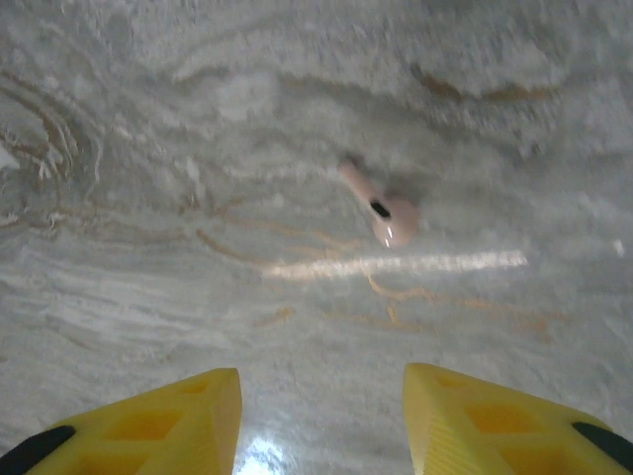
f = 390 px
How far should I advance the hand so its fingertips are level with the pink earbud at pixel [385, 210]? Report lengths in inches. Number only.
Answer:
1.7
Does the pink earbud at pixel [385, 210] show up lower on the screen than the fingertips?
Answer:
no
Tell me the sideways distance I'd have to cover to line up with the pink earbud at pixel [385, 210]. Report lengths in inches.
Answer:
0.8 right
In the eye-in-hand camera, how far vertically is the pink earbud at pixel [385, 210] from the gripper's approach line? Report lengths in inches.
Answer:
1.1 up
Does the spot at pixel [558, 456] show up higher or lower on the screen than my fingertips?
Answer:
lower
